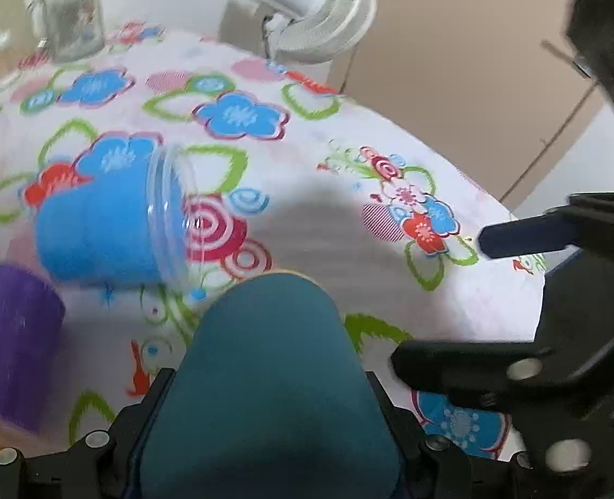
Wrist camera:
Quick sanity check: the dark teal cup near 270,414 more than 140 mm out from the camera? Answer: no
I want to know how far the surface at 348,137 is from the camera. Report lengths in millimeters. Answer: Its depth is about 298 mm.
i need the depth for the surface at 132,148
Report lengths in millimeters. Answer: Roughly 232 mm.
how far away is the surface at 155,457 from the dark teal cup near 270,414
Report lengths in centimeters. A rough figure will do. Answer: They're about 3 cm apart.
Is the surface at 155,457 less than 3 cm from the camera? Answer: no
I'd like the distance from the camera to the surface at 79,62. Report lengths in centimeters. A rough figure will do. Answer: That's 31 cm.
